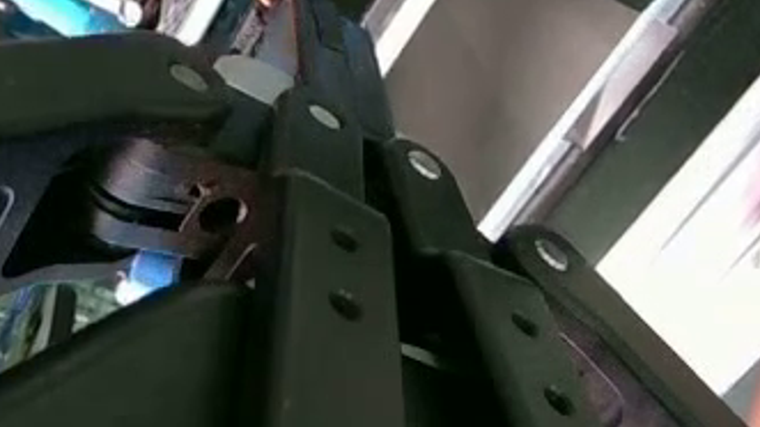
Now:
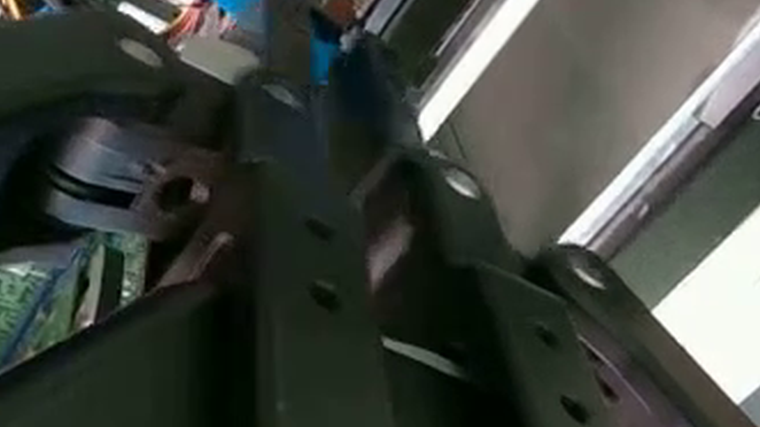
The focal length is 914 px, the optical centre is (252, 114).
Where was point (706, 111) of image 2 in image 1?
[576, 133]
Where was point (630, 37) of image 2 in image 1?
[530, 63]
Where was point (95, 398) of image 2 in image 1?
on the gripper
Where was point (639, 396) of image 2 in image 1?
on the gripper
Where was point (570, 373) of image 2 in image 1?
on the gripper
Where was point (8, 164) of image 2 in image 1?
on the gripper
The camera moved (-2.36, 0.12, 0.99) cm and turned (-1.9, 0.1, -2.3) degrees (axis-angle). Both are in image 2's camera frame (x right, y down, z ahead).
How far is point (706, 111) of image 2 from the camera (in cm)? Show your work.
In image 1: (576, 133)
Lens distortion: small
With the camera's turn undone = (576, 133) rotated by (1.9, -0.1, 2.3) degrees = (574, 116)
Parallax in x = 574 − 706 = -132 px
Pixels from centre = 574 − 252 = 322 px
Depth = (focal length × move right − pixels from centre × move ahead) / parallax = (914 × (-2.36) − 322 × 0.99) / (-132) = (-2157.04 − 318.78) / (-132) = -2475.82 / (-132) = 18.8 cm
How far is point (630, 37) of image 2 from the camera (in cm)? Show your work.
In image 1: (530, 63)
Lens distortion: small
With the camera's turn undone = (530, 63) rotated by (1.9, -0.1, 2.3) degrees = (531, 44)
Parallax in x = 531 − 630 = -99 px
Pixels from centre = 531 − 252 = 279 px
Depth = (focal length × move right − pixels from centre × move ahead) / parallax = (914 × (-2.36) − 279 × 0.99) / (-99) = (-2157.04 − 276.21) / (-99) = -2433.25 / (-99) = 24.6 cm
